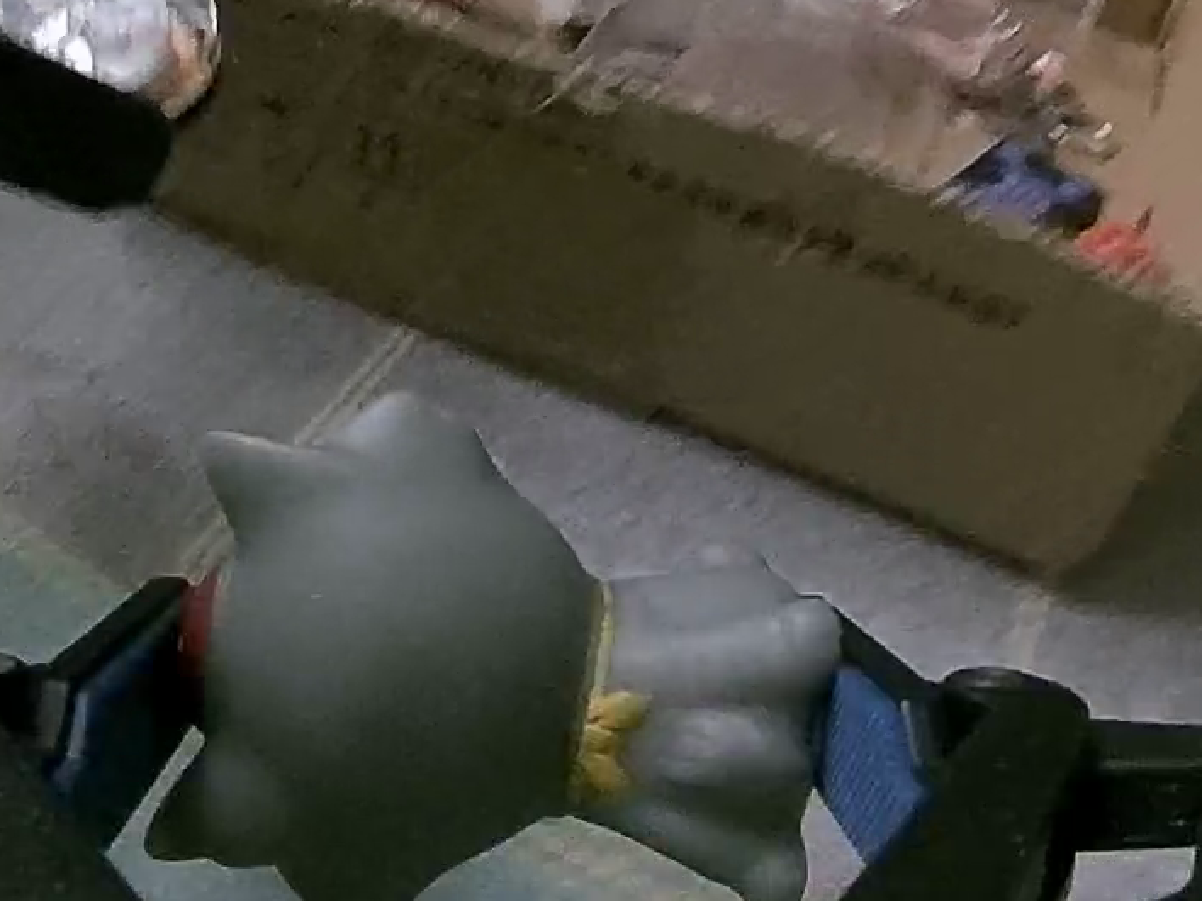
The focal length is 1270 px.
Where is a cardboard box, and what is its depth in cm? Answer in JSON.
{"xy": [754, 291], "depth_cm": 22.8}
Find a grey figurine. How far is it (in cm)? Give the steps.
Position in the image: (425, 681)
Endpoints: (197, 633), (815, 721)
Size in pixels = √((815 - 197)² + (721 - 633)²) = 624 px
Physical size ≈ 6.0 cm
Depth = focal length × physical size / size in pixels = 1270 × 6.0 / 624 = 12.2 cm
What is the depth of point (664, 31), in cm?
31.4
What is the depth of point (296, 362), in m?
0.269
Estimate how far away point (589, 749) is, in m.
0.119
